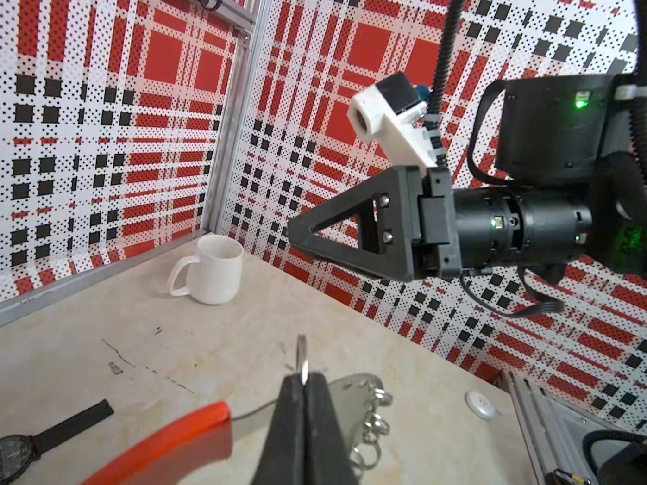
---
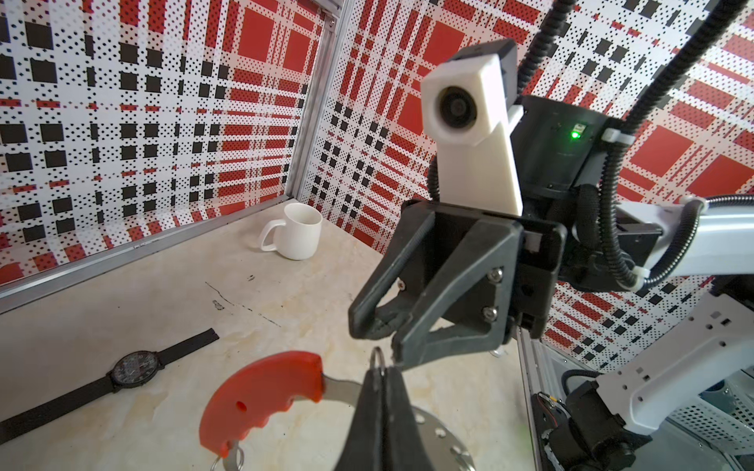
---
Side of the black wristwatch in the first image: left.
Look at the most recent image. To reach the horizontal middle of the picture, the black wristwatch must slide right.
